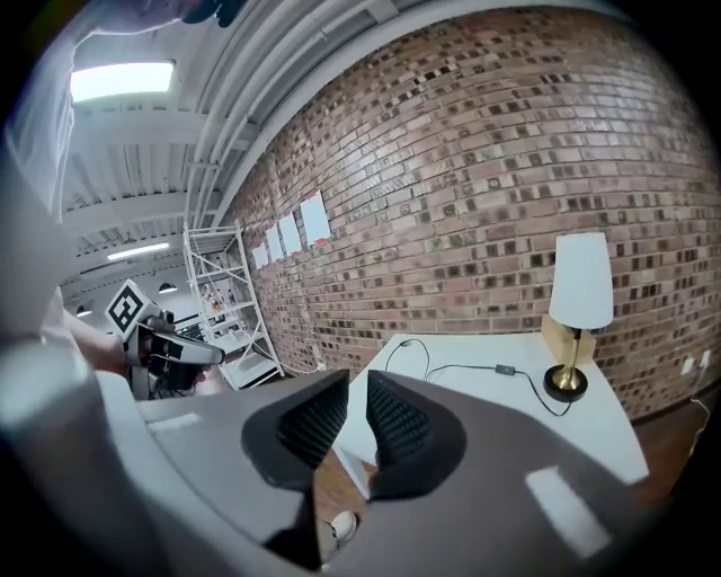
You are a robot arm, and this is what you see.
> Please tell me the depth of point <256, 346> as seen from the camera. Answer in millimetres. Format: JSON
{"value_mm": 2225}
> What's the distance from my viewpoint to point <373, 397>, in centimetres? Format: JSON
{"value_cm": 9.8}
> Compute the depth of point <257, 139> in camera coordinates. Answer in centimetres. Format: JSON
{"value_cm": 119.9}
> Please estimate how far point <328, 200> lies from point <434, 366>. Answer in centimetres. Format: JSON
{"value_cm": 97.6}
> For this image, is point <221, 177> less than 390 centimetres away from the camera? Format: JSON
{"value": true}
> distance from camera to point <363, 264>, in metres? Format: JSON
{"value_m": 0.890}
